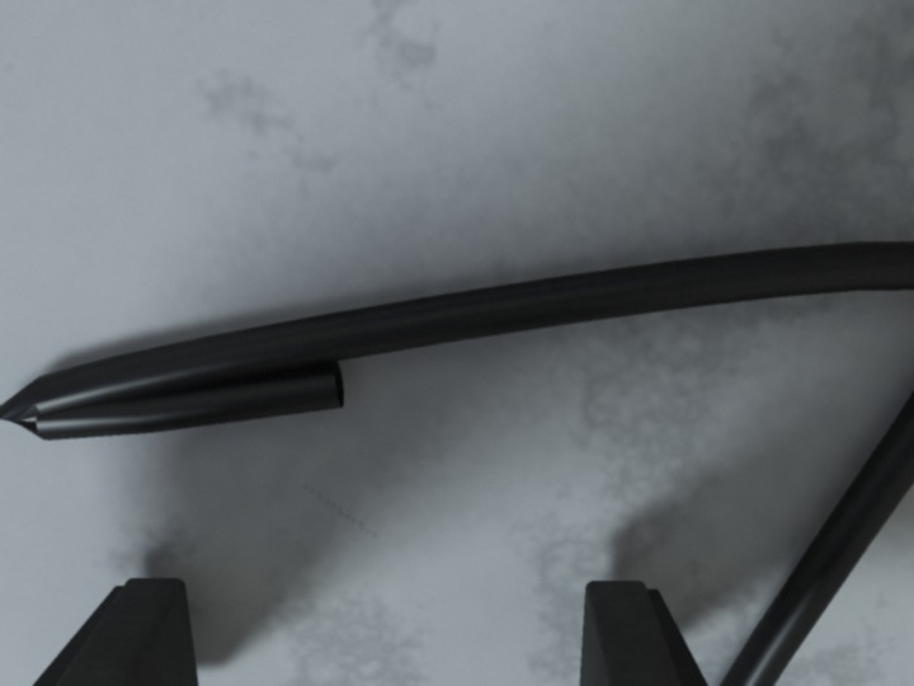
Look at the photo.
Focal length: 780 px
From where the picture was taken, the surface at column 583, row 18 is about 83 millimeters away.
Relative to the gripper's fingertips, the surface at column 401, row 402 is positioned 2 millimeters to the right, 31 millimeters up and 5 millimeters forward.
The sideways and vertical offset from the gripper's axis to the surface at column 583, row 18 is 22 millimeters to the right and 75 millimeters up.
